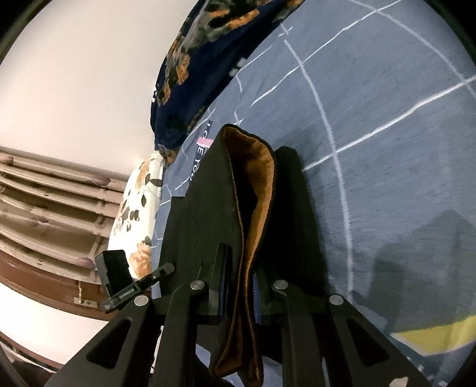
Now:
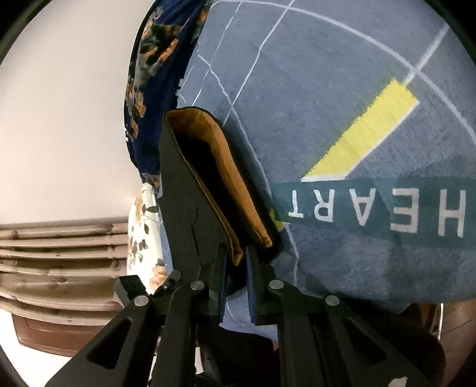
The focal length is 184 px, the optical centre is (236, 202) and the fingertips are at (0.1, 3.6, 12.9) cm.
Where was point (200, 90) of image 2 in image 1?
[275, 85]
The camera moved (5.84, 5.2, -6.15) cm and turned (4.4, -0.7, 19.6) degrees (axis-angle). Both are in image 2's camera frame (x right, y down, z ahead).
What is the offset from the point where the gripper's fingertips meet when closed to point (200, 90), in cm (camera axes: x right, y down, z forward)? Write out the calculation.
Match in image 1: (275, 85)
Lens distortion: too large to triangulate
Depth ≈ 24.9 cm
Right of the camera ≈ -5.8 cm
Down from the camera ≈ -17.9 cm
Offset = (right, down, depth) − fingertips = (-5.8, -17.9, 24.9) − (0.1, 3.6, 12.9) = (-5.9, -21.5, 12.0) cm
Between the fingers? no
